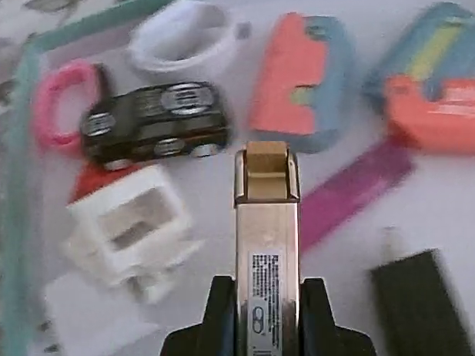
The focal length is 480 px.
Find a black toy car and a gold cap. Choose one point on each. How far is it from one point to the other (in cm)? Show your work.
Black toy car: at (162, 117), depth ≈ 20.8 cm
Gold cap: at (268, 176), depth ≈ 12.2 cm
Gap across the image ≈ 5.2 cm
Depth gap = 20.8 - 12.2 = 8.6 cm
Straight-line distance = sqrt(gap across the image^2 + depth gap^2) = sqrt(5.2^2 + 8.6^2) = 10.0 cm
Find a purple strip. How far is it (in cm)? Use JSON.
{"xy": [362, 194], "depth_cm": 19.9}
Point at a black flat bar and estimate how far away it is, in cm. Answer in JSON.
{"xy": [424, 317], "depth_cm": 14.6}
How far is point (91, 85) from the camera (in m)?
0.247
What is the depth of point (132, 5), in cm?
25.7
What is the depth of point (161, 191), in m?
0.205
